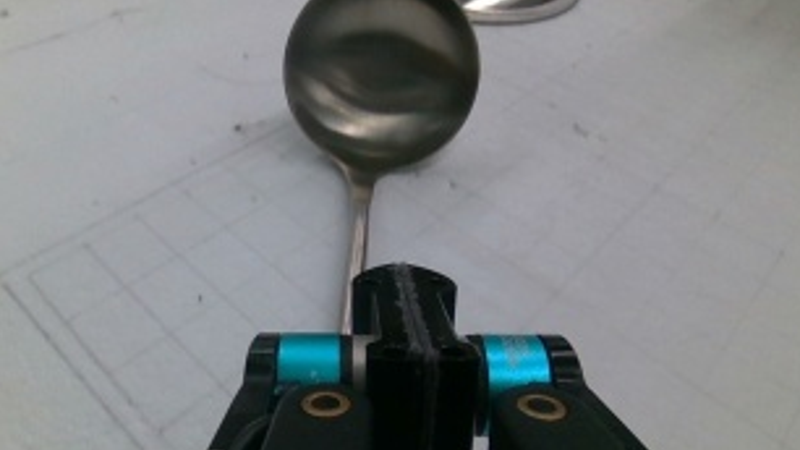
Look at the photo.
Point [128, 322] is 0 cm above the table.
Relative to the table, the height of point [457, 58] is 4 cm.
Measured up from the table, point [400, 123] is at 2 cm.
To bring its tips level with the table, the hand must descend 5 cm.
